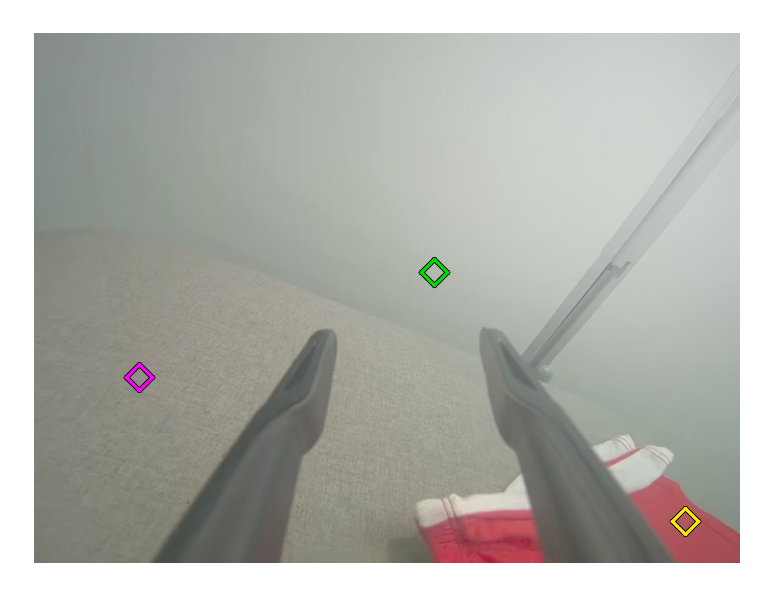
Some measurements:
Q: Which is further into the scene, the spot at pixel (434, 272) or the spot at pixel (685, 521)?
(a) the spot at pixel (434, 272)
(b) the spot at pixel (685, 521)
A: a
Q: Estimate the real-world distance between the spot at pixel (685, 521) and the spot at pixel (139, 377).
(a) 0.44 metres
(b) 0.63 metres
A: a
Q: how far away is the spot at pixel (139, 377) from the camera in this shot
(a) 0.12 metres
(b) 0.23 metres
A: b
